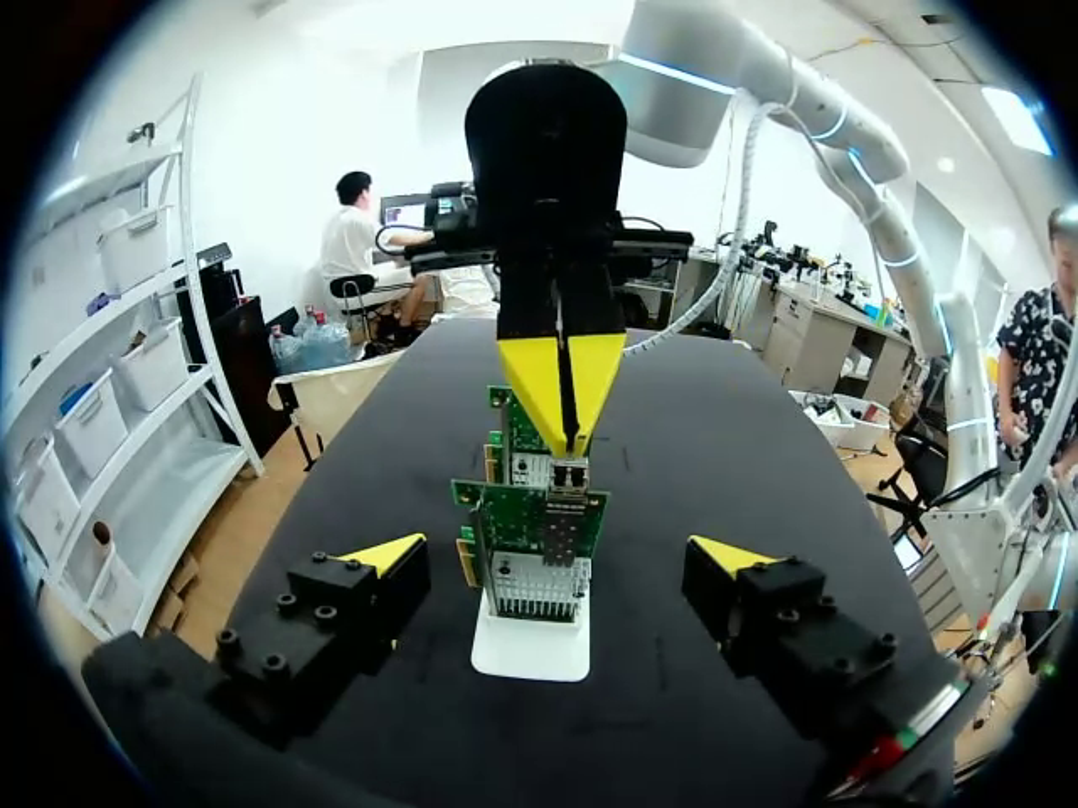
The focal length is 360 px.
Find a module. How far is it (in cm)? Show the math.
Pixel: (529, 537)
Edges: (454, 490), (600, 523)
Apparent size = sqrt((600 - 454)**2 + (523 - 490)**2) = 150 px
Actual size ~ 6.5 cm
Distance = focal length * actual size / apparent size = 360 * 6.5 / 150 = 15.6 cm
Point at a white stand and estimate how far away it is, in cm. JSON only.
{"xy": [517, 648], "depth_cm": 20.3}
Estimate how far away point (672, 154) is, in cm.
20.7
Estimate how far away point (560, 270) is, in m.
0.14
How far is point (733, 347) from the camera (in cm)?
69.4
